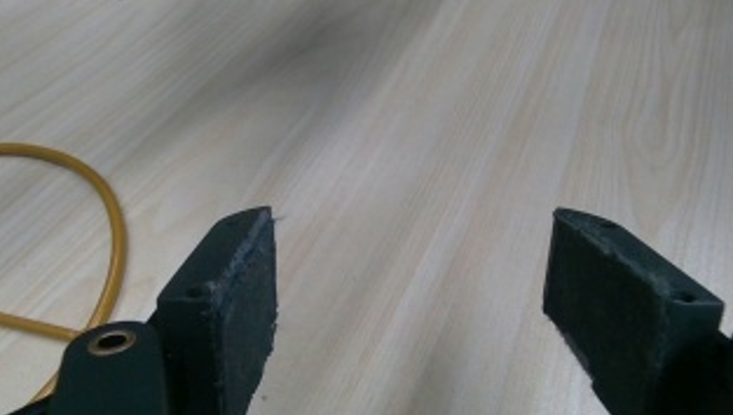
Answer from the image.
<question>What distance is there between the surface at column 588, row 235 and the surface at column 300, row 268? (in cm)</question>
<answer>12 centimetres</answer>
<question>How far is the surface at column 621, row 139 from me, looking through this camera? (in cm)</question>
<answer>24 centimetres</answer>
<question>Determine whether the surface at column 588, row 235 or the surface at column 715, row 275 is closer to the camera.</question>
<answer>the surface at column 588, row 235</answer>
<question>Could you estimate how much farther the surface at column 579, row 1 is from the camera than the surface at column 441, row 327? (in cm)</question>
<answer>14 centimetres</answer>
